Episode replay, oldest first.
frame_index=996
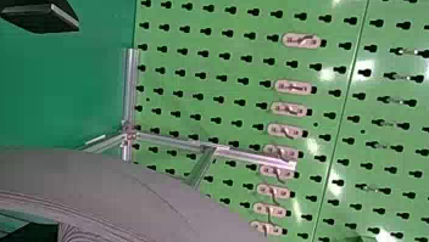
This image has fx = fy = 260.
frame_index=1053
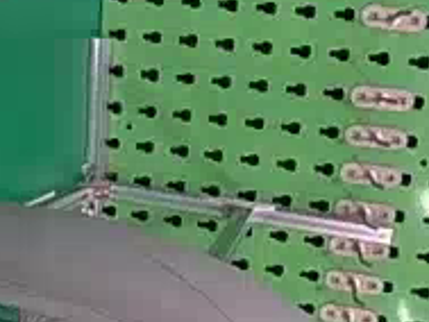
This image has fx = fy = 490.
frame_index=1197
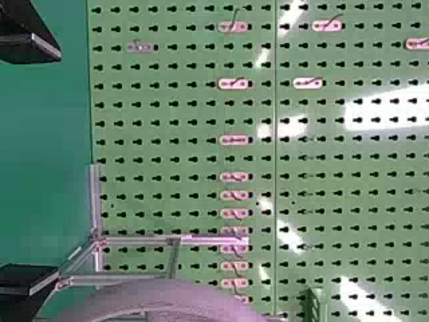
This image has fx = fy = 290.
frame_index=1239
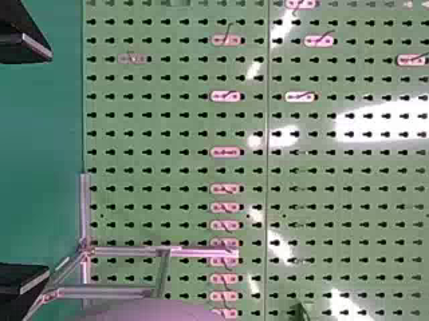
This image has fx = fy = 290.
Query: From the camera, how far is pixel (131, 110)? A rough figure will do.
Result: 76 cm
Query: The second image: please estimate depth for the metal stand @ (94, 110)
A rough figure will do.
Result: 68 cm
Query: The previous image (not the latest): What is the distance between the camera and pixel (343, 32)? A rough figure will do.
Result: 79 cm
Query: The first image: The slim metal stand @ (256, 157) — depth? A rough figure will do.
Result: 60 cm
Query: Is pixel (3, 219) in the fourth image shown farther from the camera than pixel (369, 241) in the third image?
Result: no
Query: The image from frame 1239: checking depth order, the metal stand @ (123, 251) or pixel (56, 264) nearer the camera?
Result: pixel (56, 264)
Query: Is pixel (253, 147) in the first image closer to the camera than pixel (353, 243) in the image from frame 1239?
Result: yes
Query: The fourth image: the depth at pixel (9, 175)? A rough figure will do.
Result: 43 cm
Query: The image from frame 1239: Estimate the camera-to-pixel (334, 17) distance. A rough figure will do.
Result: 80 cm
